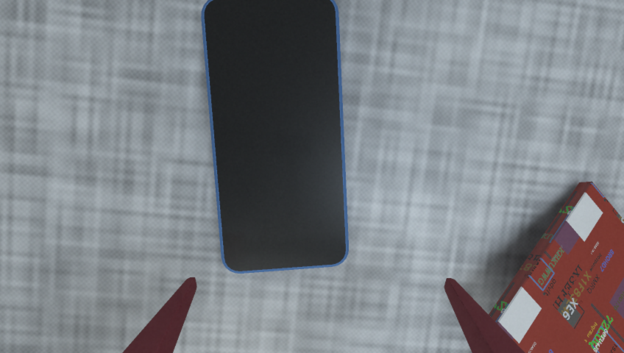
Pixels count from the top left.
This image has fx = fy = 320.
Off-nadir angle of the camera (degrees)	6
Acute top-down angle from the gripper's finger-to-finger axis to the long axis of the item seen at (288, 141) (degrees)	87
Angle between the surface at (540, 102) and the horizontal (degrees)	0
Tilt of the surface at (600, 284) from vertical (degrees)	75
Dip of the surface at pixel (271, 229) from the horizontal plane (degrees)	0
